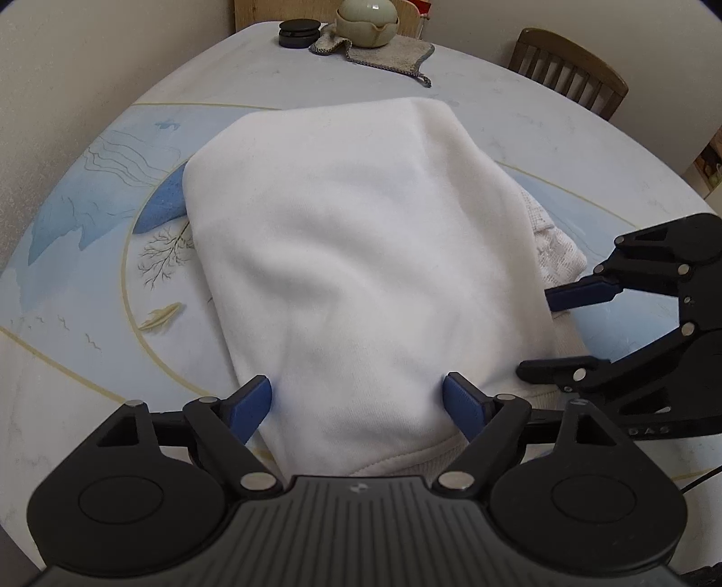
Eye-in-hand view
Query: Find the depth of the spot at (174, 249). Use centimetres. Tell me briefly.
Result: Looks like 21.7cm.
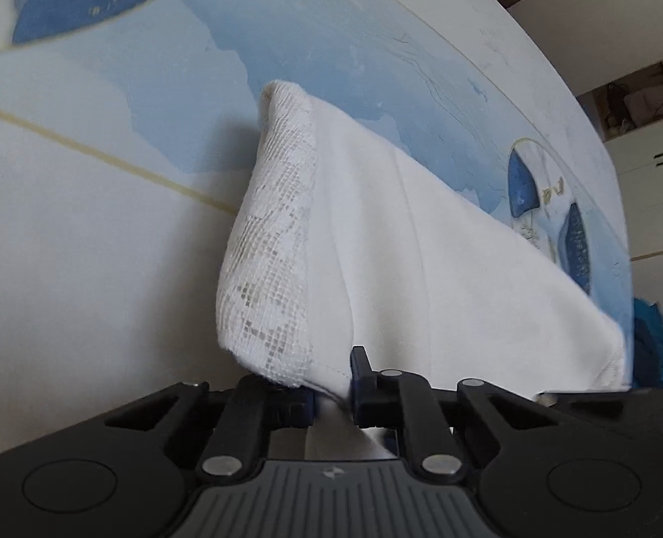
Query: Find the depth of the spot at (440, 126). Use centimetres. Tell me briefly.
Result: Looks like 31.5cm.
